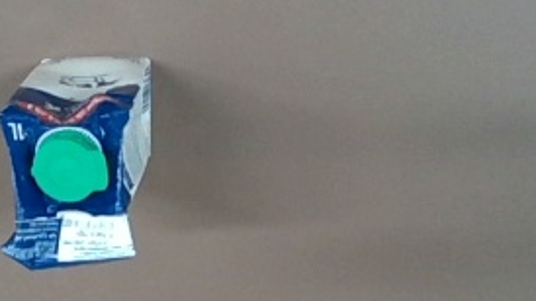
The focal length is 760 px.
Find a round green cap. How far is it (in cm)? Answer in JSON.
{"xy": [71, 165], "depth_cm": 33.8}
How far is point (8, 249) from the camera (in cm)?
35.1
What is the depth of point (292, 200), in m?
0.548
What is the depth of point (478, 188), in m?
0.547
